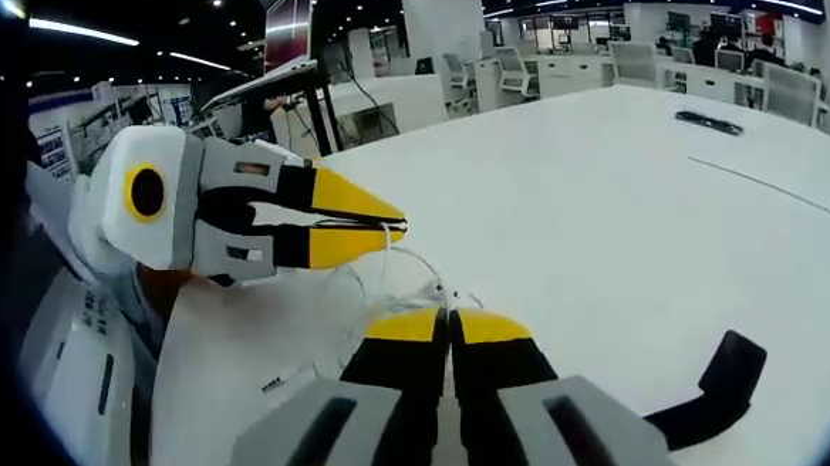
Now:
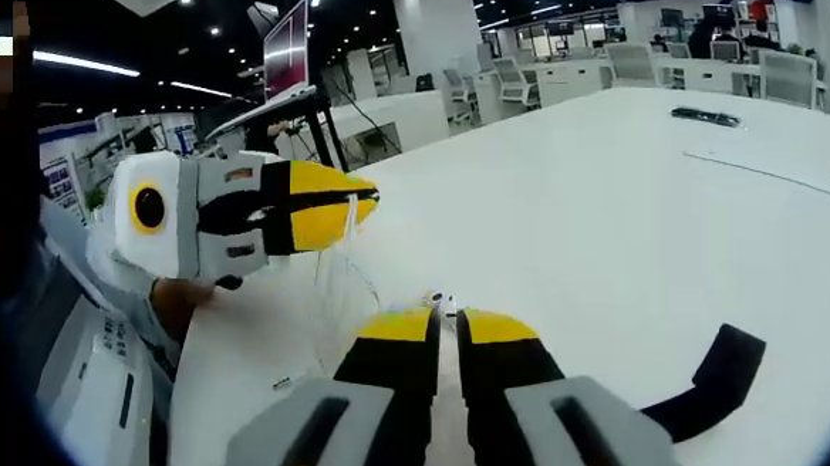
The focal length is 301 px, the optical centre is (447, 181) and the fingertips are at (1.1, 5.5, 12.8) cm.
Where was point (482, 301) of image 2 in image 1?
[478, 298]
